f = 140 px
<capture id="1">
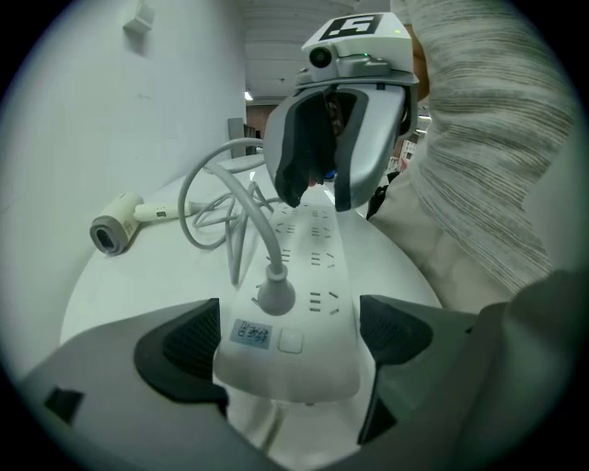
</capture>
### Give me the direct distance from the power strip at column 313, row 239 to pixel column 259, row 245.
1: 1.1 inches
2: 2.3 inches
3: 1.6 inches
2

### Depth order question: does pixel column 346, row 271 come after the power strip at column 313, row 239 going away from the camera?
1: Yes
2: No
2

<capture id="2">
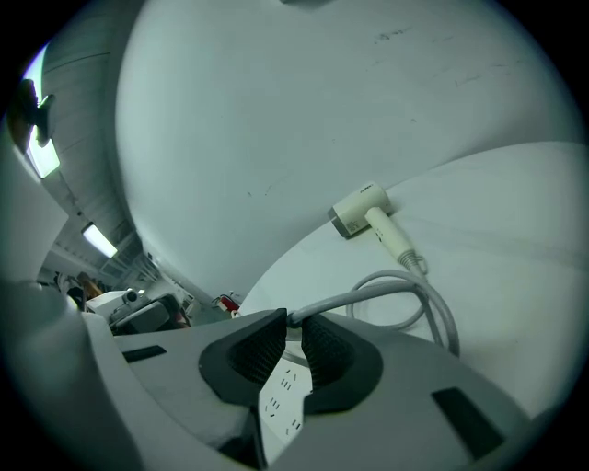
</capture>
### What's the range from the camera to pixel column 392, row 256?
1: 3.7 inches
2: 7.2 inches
2

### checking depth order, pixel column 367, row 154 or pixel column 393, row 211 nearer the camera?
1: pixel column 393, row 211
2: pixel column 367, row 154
1

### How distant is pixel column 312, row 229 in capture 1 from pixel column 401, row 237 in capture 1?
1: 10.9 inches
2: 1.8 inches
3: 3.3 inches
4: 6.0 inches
4

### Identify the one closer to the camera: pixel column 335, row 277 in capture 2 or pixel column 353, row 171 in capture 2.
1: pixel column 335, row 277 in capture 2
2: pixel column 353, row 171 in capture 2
1

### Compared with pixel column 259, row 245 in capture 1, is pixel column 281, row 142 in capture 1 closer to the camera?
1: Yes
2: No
1

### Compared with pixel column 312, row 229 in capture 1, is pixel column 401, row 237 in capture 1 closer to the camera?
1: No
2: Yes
1

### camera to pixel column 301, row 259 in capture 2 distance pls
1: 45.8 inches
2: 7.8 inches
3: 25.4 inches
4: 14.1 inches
4

